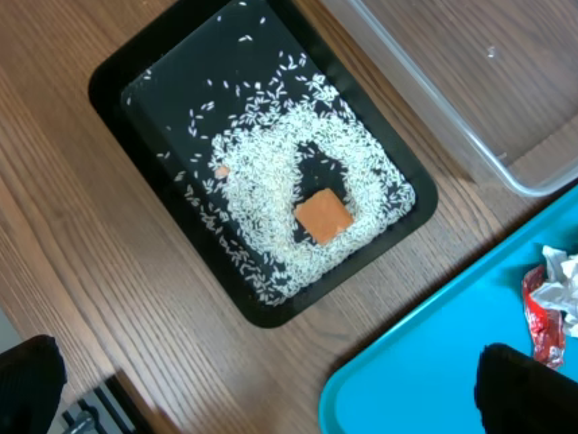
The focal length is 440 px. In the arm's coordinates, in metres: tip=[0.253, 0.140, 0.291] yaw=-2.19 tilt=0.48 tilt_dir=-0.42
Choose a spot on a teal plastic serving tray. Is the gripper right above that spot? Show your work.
Teal plastic serving tray: pixel (396, 399)
Spot straight below the gripper: (303, 249)
Error right in the picture ≈ 0.083 m
Error up in the picture ≈ -0.130 m
Picture right, in the arm's axes = (cos(yaw), sin(yaw)) = (cos(-2.19), sin(-2.19)) = (-0.580, -0.814)
Picture up, in the arm's axes = (-sin(yaw), cos(yaw)) = (0.814, -0.580)
Move = error right * picture right + error up * picture up = 0.083 * (-0.580, -0.814) + (-0.130) * (0.814, -0.580) = (-0.154, 0.008) m
New position = tip + move = (0.253, 0.140) + (-0.154, 0.008) = (0.099, 0.148) m
Length of the move = sqrt((-0.154)^2 + 0.008^2) = 0.154 m
Lined up (within 0.02 m)? 0.154 >= 0.02, so no
